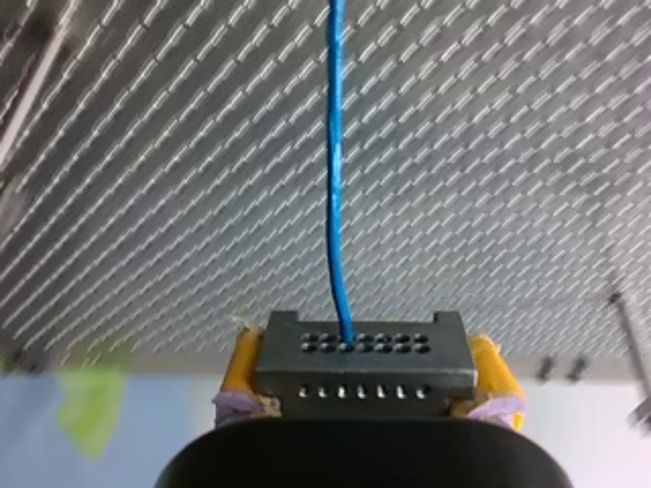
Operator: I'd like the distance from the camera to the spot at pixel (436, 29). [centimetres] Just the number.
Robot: 28.9
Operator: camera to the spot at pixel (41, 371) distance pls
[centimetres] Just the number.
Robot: 62.3
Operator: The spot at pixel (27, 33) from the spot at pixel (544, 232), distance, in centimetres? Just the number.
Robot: 31.9
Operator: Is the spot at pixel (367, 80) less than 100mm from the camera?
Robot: no
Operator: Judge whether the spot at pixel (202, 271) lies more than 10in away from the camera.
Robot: yes
